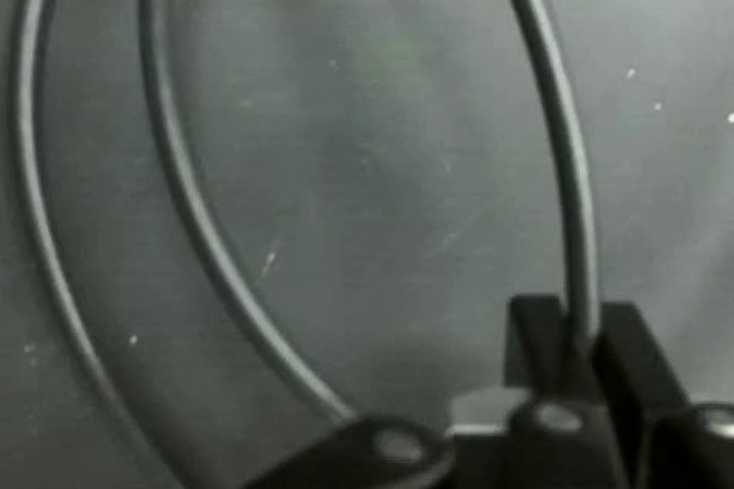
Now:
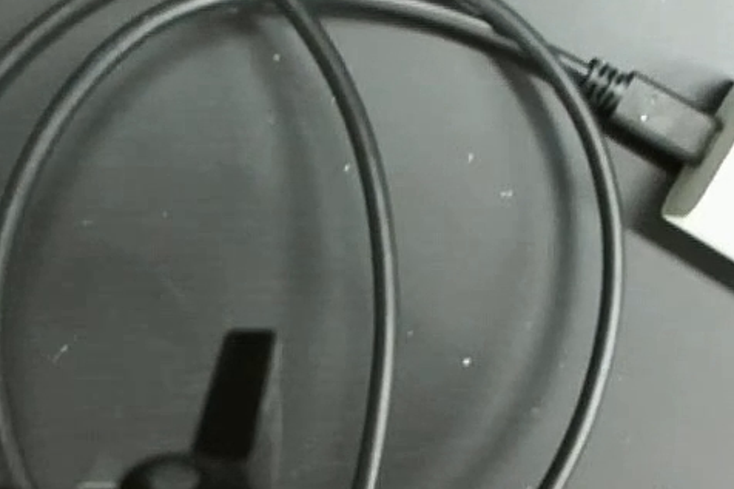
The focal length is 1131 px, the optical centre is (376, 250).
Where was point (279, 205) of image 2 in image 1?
[459, 7]
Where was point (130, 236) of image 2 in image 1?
[300, 102]
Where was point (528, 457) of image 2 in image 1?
out of view
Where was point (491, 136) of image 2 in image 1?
out of view
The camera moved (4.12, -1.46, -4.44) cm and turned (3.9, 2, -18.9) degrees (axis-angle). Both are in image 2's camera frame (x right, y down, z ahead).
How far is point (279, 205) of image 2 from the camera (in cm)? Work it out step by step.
In image 1: (459, 7)
Lens distortion: small
With the camera's turn undone = (459, 7) rotated by (-3.9, -2, 18.9) degrees = (480, 119)
Disparity in x = 480 - 279 = 201 px
Pixels from centre = 480 - 376 = 104 px
Depth = (focal length * move right - pixels from centre * move ahead) / disparity = (1131 * 4.12 - 104 * (-4.44)) / 201 = (4659.72 - (-461.76)) / 201 = 5121.48 / 201 = 25.5 cm
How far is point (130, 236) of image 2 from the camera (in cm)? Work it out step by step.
In image 1: (300, 102)
Lens distortion: small
With the camera's turn undone = (300, 102) rotated by (-3.9, -2, 18.9) degrees = (301, 155)
Disparity in x = 301 - 130 = 171 px
Pixels from centre = 301 - 376 = -75 px
Depth = (focal length * move right - pixels from centre * move ahead) / disparity = (1131 * 4.12 - (-75) * (-4.44)) / 171 = (4659.72 - 333) / 171 = 4326.72 / 171 = 25.3 cm
